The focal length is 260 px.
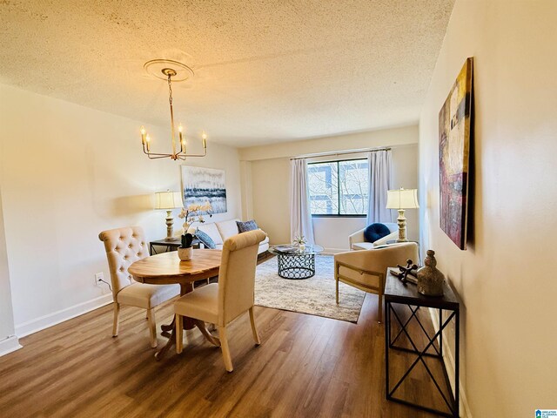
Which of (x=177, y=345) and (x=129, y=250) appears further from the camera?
(x=129, y=250)

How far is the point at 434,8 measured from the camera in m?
1.62

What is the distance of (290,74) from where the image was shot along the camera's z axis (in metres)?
2.43

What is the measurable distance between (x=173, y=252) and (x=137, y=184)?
1.60 metres

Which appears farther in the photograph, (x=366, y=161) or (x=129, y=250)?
(x=366, y=161)

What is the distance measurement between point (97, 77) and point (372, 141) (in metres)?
4.18

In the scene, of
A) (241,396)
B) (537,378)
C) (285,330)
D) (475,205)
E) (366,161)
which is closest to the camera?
(537,378)

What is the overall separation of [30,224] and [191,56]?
94.4 inches

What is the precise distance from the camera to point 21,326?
2.54m

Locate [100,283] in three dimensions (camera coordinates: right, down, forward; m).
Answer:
(-2.23, 0.93, 3.24)

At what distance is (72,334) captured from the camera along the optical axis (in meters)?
2.54

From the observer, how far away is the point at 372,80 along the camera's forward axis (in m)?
2.62

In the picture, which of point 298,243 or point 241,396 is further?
point 298,243

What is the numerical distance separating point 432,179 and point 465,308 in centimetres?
154

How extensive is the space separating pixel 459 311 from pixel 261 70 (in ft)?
7.74

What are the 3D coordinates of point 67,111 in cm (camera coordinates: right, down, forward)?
(-244, -113, 299)

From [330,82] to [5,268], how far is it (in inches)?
138

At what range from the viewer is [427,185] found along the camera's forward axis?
120 inches

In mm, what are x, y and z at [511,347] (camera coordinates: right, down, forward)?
(799, 476, 887)

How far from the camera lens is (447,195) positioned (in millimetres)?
1649

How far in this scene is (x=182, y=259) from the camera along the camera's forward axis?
233cm

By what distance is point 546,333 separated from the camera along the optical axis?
0.68 m

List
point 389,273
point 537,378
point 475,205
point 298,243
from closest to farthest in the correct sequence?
point 537,378 < point 475,205 < point 389,273 < point 298,243
